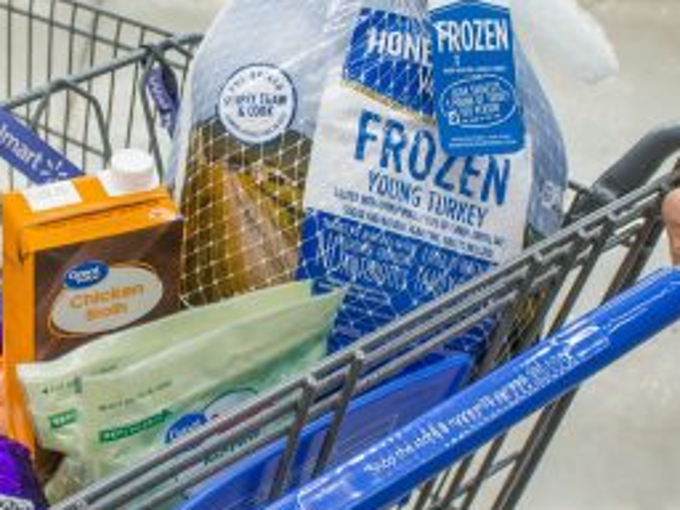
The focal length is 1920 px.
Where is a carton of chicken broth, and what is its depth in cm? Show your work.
Location: (83, 266)
Opposite edges: (9, 434), (152, 163)
Size in pixels = √((152 - 9)² + (434 - 163)²) = 306 px
True size ≈ 17.8 cm
Depth = focal length · true size / size in pixels = 1920 · 17.8 / 306 = 111.7 cm
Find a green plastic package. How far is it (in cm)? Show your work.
Location: (168, 378)
Opposite edges: (38, 436), (341, 296)
Size in pixels = √((341 - 38)² + (436 - 296)²) = 334 px
True size ≈ 19.2 cm
Depth = focal length · true size / size in pixels = 1920 · 19.2 / 334 = 110.4 cm
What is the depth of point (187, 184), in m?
1.200
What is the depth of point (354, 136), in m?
1.138
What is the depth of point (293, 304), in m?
1.110
